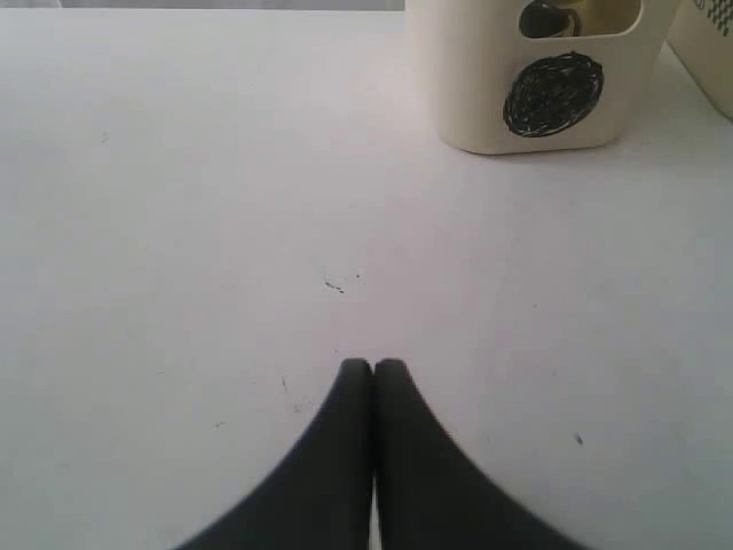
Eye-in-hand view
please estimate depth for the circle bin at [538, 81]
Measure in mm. 355 millimeters, roughly.
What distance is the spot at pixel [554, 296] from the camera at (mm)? 308 millimeters or so.
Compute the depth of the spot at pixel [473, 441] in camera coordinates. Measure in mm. Roughly 243 millimeters from the viewpoint.
